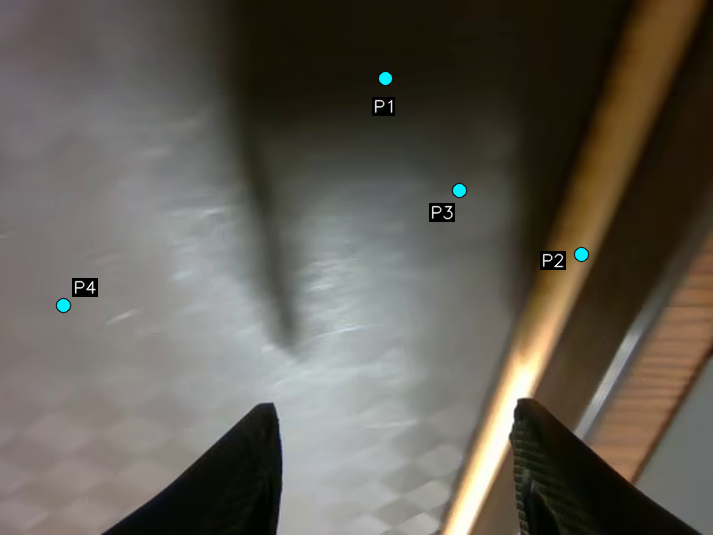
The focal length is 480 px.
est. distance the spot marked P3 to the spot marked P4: 0.083 metres
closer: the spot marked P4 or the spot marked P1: the spot marked P1
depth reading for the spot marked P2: 0.098 metres
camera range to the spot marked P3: 0.089 metres
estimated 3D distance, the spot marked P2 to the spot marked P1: 0.055 metres
